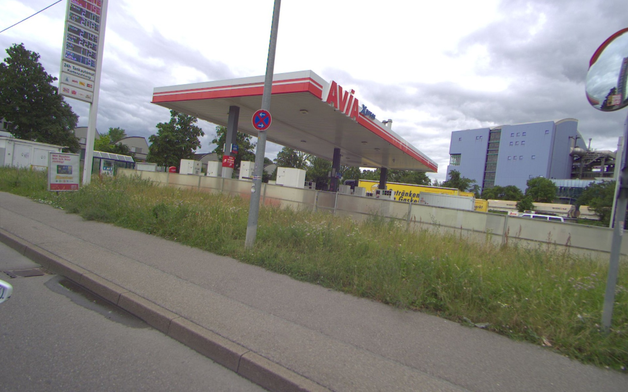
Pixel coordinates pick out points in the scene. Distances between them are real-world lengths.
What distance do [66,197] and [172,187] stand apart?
4738mm

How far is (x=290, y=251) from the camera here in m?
6.24

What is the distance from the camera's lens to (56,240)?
6.01m

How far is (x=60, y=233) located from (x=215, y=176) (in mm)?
8504

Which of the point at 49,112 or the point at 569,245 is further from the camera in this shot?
the point at 49,112

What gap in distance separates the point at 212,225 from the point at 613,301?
22.4 feet

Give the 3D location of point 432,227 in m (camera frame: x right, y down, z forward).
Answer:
(2.86, 0.53, 7.86)

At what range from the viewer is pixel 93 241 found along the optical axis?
622 centimetres

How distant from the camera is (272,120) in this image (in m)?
6.41

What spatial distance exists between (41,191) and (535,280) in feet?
48.7

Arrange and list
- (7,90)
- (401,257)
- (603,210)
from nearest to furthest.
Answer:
1. (401,257)
2. (7,90)
3. (603,210)

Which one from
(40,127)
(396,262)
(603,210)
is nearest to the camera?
(396,262)

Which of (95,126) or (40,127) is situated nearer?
(95,126)

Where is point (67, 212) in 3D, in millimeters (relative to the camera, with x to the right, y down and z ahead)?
(-6631, 188, 8631)

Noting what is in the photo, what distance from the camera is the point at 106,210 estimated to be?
27.6 feet

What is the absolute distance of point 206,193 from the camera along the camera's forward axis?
42.8ft

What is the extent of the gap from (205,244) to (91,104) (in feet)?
41.2

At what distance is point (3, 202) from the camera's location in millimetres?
9856

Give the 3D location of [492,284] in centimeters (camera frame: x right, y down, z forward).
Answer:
(235, 102, 429)

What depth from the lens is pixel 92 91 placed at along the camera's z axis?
1454 cm

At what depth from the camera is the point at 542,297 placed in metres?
4.19

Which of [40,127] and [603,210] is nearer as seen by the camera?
[40,127]

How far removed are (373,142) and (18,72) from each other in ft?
150
